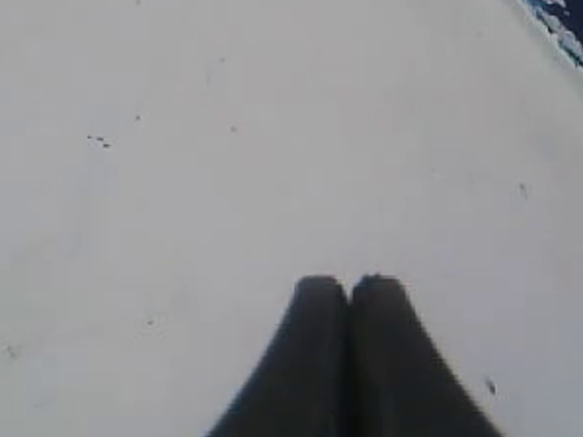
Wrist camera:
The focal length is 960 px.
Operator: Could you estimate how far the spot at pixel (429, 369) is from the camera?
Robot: Close to 9 centimeters.
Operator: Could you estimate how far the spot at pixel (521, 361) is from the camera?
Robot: Close to 28 centimeters.
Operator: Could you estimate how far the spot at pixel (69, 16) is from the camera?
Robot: Close to 36 centimeters.
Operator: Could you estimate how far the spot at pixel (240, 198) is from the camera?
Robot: Close to 31 centimeters.
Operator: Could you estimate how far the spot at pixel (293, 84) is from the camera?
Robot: Close to 34 centimeters.
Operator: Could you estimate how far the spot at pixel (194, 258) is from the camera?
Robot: Close to 29 centimeters.
